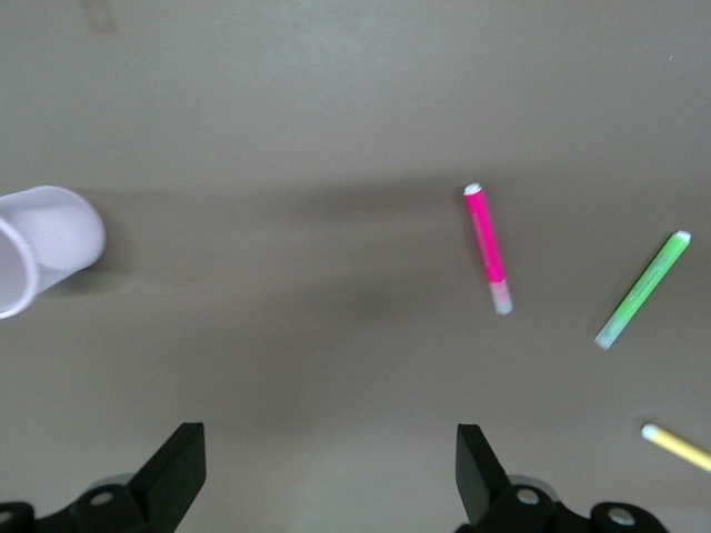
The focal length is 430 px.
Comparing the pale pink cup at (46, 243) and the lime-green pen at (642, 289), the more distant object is the lime-green pen.
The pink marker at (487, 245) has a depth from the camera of 40.2 centimetres.
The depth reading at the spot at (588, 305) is 43.4 centimetres.
